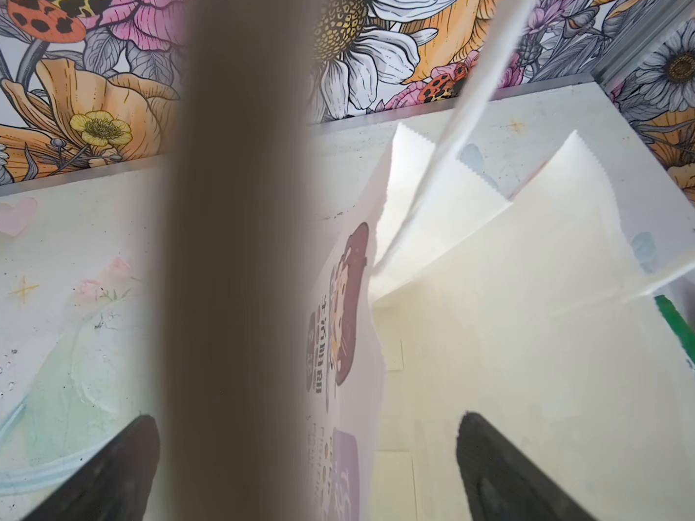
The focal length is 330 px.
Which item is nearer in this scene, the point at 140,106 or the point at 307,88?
the point at 140,106

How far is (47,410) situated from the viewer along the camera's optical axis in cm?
29.7

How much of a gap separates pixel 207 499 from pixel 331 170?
0.374 m

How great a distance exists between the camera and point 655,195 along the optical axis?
0.538 metres

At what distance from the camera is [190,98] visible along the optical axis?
0.371 metres

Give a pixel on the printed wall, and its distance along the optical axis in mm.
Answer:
(370, 30), 391 mm

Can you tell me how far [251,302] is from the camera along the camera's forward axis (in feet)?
1.223

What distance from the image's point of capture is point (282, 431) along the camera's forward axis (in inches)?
13.23

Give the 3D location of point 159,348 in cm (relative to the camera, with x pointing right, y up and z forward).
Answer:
(-20.4, -8.9, 33.7)

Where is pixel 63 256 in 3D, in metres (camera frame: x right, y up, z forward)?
(-0.330, 0.004, 0.346)

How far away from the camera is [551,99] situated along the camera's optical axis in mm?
565

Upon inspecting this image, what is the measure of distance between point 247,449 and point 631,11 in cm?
79.6

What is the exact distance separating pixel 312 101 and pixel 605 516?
0.454 m

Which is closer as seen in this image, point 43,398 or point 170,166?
point 43,398

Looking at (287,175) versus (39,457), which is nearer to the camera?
(39,457)

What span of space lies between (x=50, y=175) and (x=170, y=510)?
0.401 m

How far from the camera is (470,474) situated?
0.319 feet

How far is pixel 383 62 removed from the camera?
0.440 m

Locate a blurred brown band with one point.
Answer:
[237, 270]
